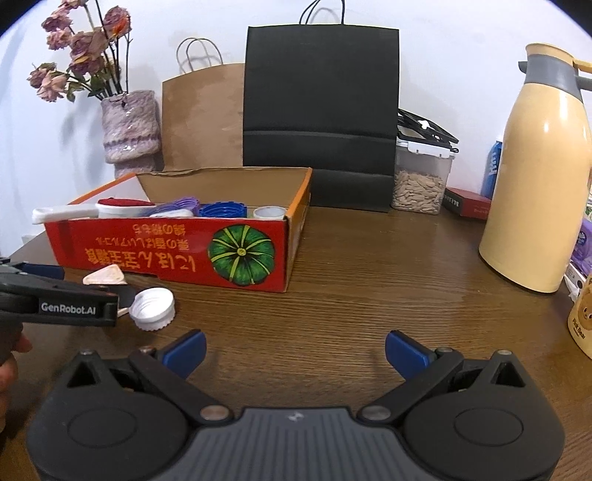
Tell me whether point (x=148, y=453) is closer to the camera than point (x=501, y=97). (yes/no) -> Yes.
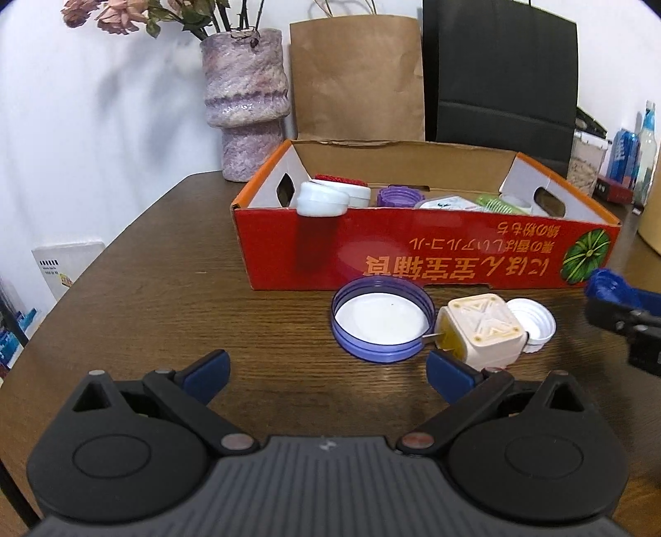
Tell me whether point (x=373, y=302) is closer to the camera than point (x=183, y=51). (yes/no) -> Yes.
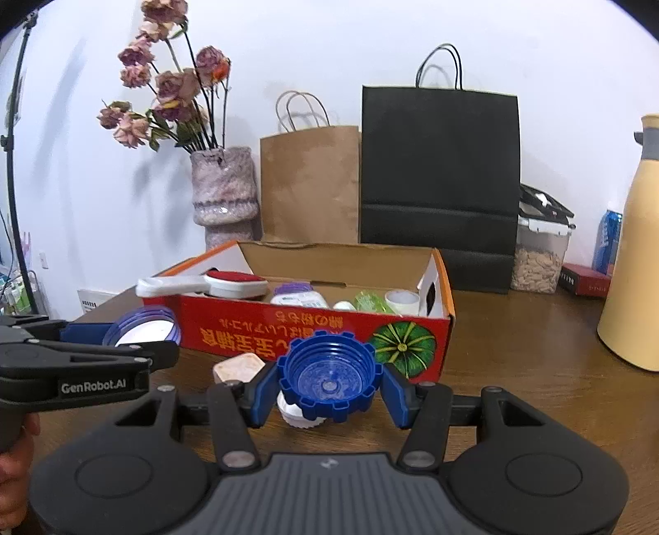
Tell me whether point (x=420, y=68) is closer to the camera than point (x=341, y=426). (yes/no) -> No.
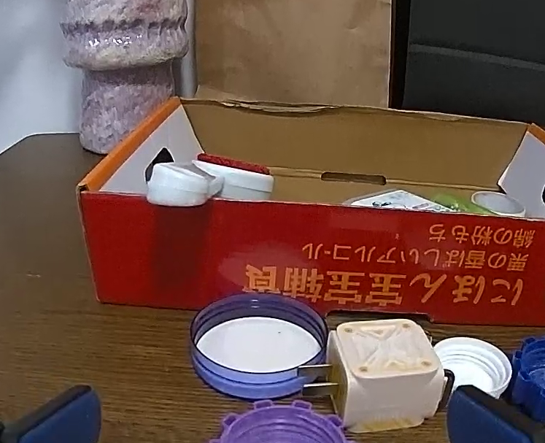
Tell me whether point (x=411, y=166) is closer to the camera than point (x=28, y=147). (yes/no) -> Yes.
